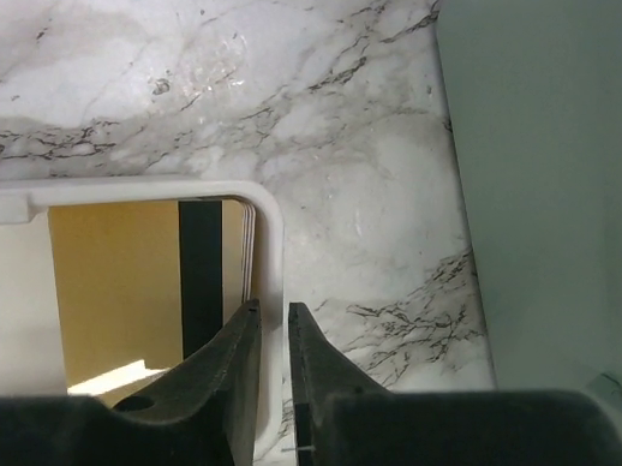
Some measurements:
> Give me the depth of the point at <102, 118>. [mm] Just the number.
172
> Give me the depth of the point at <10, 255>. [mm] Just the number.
168
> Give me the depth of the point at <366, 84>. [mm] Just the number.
214
